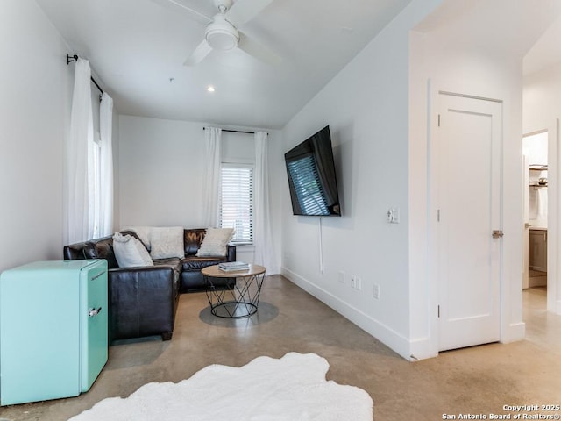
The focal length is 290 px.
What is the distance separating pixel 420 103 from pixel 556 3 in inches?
48.5

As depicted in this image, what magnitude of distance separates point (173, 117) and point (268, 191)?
213 cm

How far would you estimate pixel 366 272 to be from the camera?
2.88 meters

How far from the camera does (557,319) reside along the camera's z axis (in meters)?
3.14

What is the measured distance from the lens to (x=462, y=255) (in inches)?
98.6

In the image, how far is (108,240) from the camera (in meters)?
3.35

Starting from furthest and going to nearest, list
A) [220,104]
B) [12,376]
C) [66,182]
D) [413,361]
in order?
[220,104]
[66,182]
[413,361]
[12,376]

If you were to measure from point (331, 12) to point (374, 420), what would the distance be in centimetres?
288

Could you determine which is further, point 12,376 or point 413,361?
point 413,361

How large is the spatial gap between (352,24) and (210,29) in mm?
1260

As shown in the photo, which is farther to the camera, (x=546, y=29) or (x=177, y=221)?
(x=177, y=221)

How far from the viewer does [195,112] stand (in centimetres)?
477

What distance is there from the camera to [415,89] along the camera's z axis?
7.61 ft

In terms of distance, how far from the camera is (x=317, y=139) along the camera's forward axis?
3346 millimetres

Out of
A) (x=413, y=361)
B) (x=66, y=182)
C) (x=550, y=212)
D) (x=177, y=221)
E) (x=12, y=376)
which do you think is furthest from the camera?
(x=177, y=221)

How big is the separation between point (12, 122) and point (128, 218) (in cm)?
310

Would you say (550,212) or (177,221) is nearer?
(550,212)

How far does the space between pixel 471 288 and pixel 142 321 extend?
290 centimetres

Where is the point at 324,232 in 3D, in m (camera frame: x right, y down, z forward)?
(0.59, 0.30, 3.82)

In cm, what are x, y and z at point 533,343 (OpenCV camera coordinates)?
(225, 118, 257)

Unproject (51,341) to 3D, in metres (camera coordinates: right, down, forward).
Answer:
(-1.42, 0.81, 1.79)

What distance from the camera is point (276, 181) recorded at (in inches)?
225

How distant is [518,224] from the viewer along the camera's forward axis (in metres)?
2.66
